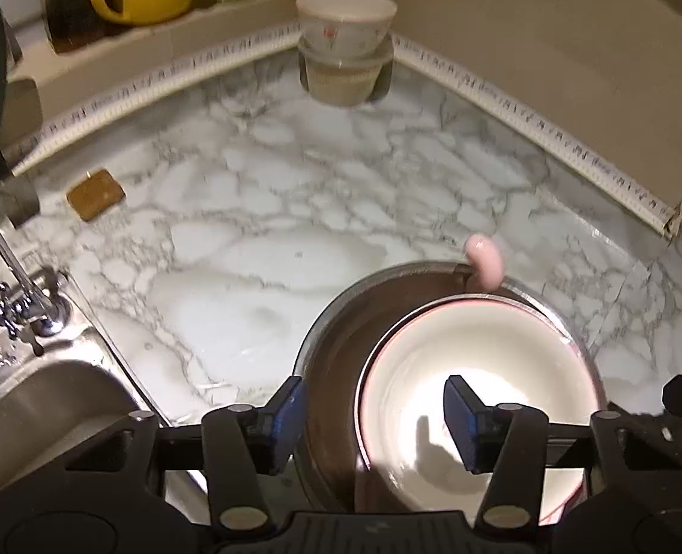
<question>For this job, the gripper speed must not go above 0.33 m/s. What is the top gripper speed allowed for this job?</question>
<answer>The top gripper speed allowed is 0.33 m/s.</answer>
<question>i need the depth for pixel (565, 249)
Give it in cm. A rough figure will do. Leave out the unit.</question>
<answer>41</answer>
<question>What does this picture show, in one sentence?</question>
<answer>It shows a kitchen counter seen from above, with a pink-rimmed white bowl in a round dark dish near an open black gripper and a metal sink to the left.</answer>
<question>Verify: the white bowl at pixel (476, 359) has smaller depth from the camera than the sink at pixel (20, 395). Answer yes or no.</question>
<answer>Yes</answer>
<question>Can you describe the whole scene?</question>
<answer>A marble-patterned counter fills the corner of a kitchen, with a metal sink and tap at the left and a small brown block lying near it. In front, a white bowl with a pink rim sits in a round dark dish with a shiny rim, and a curved pink object is at the dish's edge. Two stacked pale containers stand in the back corner, and the open jaws of a black gripper reach in from below.</answer>
<question>How much distance separates the camera from pixel (618, 491), in cm? A rough figure will do. Leave out the unit.</question>
<answer>6</answer>
<question>Need depth of the grey-veined marble counter at pixel (274, 191) from the camera. Give it in cm. A rough figure will do. Leave out the unit.</question>
<answer>42</answer>
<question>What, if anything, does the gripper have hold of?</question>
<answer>It does not appear to be holding anything; its jaws are open, with one finger over the bowl.</answer>
